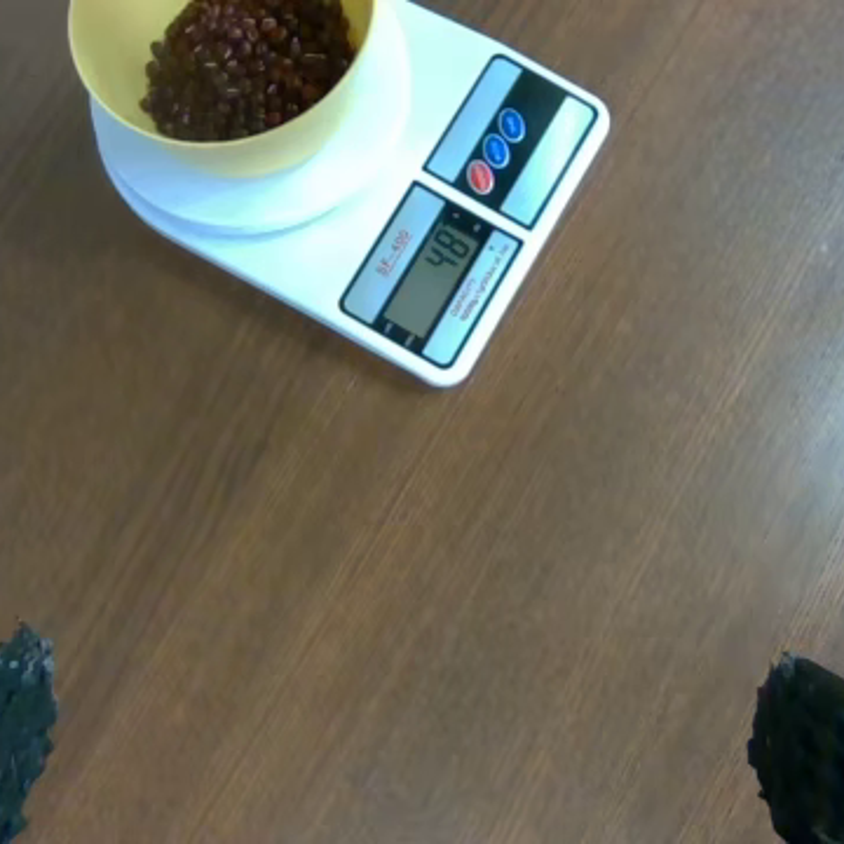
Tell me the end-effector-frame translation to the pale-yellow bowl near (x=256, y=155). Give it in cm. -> 6.0 left / 3.6 up / 23.3 forward
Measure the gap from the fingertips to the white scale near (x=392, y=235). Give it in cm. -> 26.3
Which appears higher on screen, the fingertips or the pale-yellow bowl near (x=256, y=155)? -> the pale-yellow bowl near (x=256, y=155)
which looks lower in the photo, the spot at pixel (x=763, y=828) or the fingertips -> the spot at pixel (x=763, y=828)
